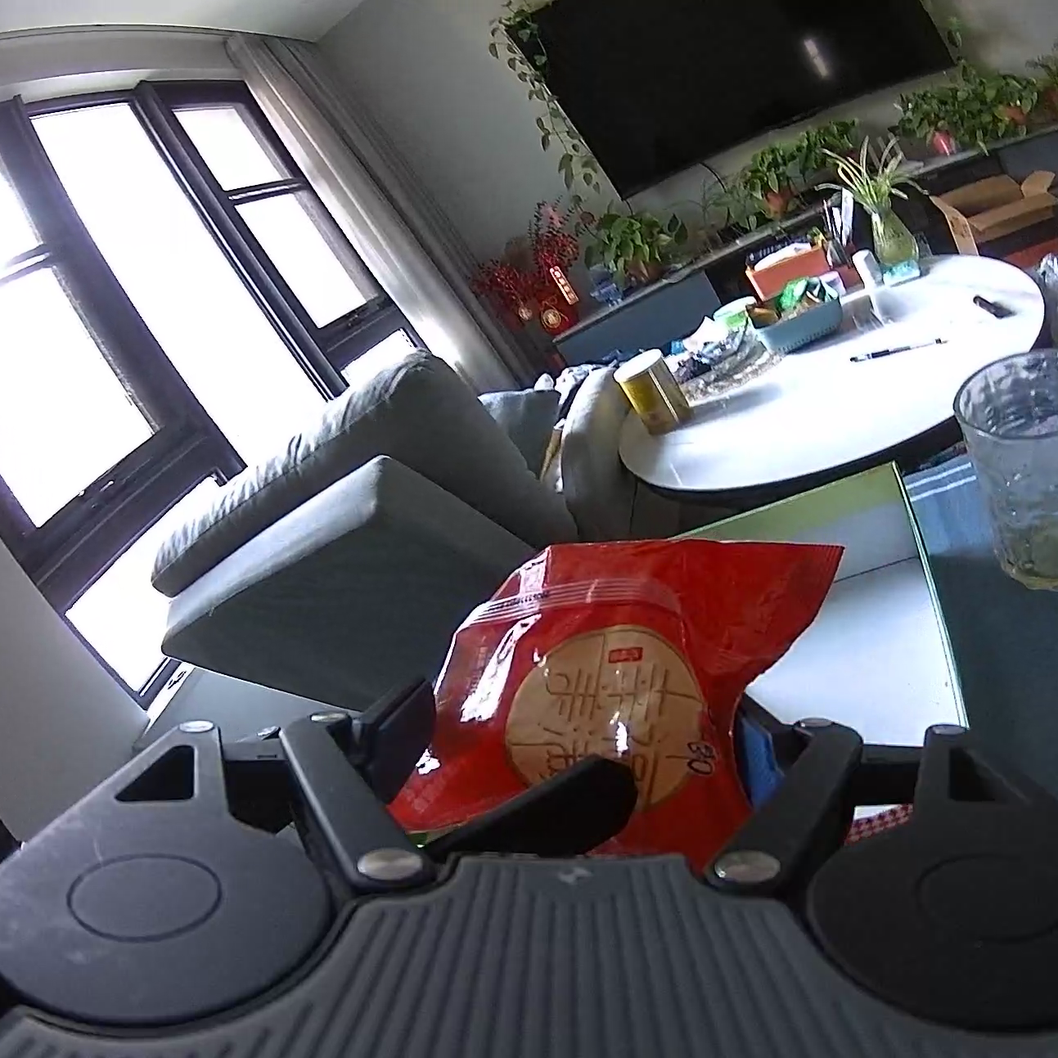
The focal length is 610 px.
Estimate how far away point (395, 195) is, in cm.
211.0
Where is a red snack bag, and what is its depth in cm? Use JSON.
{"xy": [628, 651], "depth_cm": 13.3}
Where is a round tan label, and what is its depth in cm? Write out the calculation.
Location: (614, 692)
Opposite edges: (509, 756), (700, 692)
Apparent size = sqrt((700 - 509)^2 + (756 - 692)^2) = 201 px
Actual size: about 4.4 cm
Distance = focal length * actual size / apparent size = 610 * 4.4 / 201 = 13.4 cm
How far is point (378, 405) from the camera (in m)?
0.61
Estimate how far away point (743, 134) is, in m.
1.89
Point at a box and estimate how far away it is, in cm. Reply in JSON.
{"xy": [874, 663], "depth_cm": 28.4}
